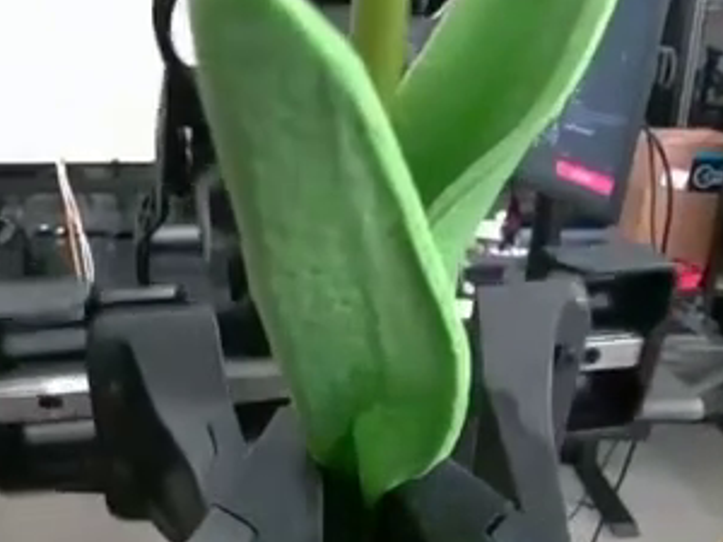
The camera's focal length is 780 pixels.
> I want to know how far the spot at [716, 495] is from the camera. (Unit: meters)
Approx. 2.616 meters.
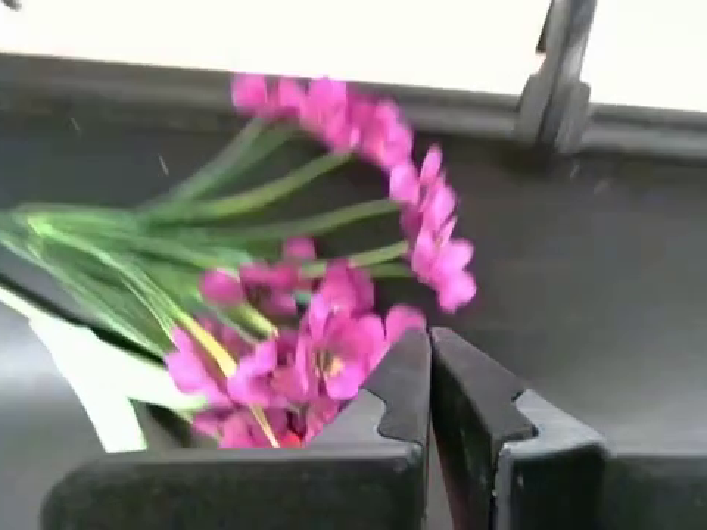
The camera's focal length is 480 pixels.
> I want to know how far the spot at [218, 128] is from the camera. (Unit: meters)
Approx. 0.216 meters.
